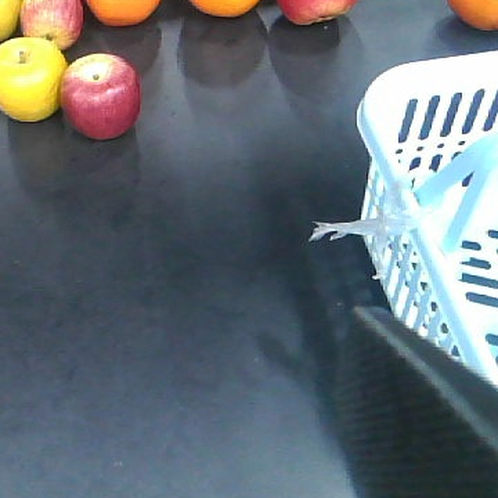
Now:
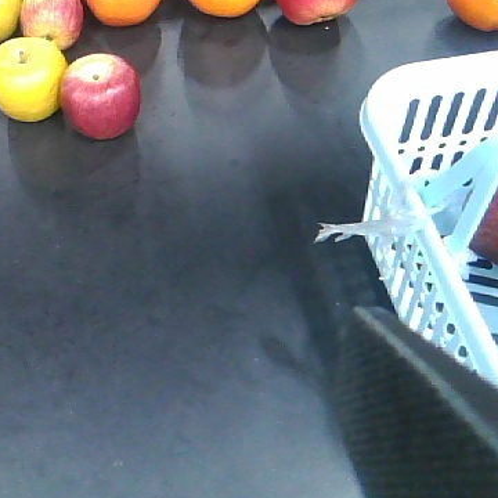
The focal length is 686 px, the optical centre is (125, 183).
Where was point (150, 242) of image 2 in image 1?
[149, 242]
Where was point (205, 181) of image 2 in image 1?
[204, 181]
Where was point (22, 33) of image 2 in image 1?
[22, 33]
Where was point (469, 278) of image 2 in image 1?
[463, 278]
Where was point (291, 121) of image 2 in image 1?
[290, 120]
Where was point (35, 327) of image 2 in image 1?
[35, 327]
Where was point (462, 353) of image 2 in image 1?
[455, 352]
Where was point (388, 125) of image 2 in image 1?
[385, 124]
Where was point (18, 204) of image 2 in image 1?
[18, 204]
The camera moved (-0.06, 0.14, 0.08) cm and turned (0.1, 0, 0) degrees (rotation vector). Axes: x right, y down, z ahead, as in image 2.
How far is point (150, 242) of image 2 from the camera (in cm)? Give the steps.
In image 1: (149, 242)
Lens distortion: small
Corrected for the turn = (149, 242) rotated by (-0.1, 0, 0) degrees = (149, 243)
Parallax in x = 149 - 150 = -1 px, too small to triangulate
Depth: about 57.3 cm
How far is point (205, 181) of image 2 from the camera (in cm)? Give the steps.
In image 1: (204, 181)
Lens distortion: small
Corrected for the turn = (204, 181) rotated by (-0.1, 0, 0) degrees = (204, 182)
Parallax in x = 204 - 205 = -1 px, too small to triangulate
Depth: about 61.1 cm
